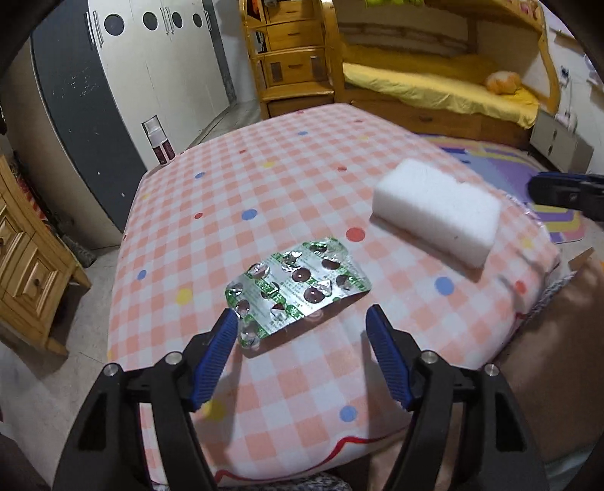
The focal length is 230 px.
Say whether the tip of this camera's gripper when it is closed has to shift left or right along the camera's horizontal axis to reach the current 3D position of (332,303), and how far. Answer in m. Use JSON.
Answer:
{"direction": "right", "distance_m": 0.019}

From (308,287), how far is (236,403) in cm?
8.4

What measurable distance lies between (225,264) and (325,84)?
4.900ft

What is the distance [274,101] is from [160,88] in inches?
29.92

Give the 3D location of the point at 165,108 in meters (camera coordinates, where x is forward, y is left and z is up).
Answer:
(1.074, 0.864, 0.933)

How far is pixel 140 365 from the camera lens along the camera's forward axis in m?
0.130

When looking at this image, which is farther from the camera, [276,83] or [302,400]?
[276,83]

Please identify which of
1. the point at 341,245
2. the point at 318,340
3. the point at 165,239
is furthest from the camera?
the point at 165,239

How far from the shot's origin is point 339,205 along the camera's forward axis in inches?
7.93

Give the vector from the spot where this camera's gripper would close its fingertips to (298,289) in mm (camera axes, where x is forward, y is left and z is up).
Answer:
(11, 1, 14)

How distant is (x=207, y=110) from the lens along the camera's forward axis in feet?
5.306

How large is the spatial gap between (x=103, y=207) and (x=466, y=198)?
1170 millimetres

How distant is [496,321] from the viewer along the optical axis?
111 mm

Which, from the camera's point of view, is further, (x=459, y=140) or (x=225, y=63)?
(x=225, y=63)

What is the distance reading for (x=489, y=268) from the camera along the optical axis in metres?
0.137

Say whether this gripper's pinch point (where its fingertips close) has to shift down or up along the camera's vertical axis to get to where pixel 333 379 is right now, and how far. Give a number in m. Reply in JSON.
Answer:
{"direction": "down", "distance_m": 0.033}

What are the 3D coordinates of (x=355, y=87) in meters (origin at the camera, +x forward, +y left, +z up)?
(1.013, -0.296, 0.927)

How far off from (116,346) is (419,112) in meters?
1.571

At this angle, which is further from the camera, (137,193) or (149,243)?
(137,193)

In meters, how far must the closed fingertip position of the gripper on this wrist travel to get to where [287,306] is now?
0.010

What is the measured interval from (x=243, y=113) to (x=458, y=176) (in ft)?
7.397

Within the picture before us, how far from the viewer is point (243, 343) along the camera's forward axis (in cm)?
13.0

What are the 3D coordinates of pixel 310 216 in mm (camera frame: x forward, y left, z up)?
(198, -8, 33)

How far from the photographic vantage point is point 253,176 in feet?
0.837

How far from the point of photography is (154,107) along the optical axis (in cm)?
97.0

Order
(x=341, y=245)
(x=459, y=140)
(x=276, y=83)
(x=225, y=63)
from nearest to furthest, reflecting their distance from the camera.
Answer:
(x=341, y=245) → (x=459, y=140) → (x=276, y=83) → (x=225, y=63)

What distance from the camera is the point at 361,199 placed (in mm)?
204
